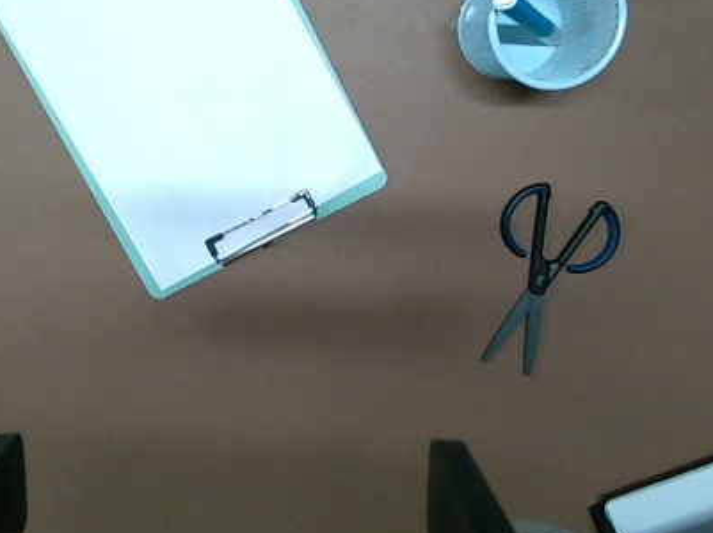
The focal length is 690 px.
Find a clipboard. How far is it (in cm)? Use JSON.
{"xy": [150, 15], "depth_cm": 54.5}
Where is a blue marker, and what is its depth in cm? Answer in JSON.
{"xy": [509, 2], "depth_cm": 42.5}
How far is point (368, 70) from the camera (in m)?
0.55
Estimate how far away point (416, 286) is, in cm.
57.8
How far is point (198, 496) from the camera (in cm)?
61.7
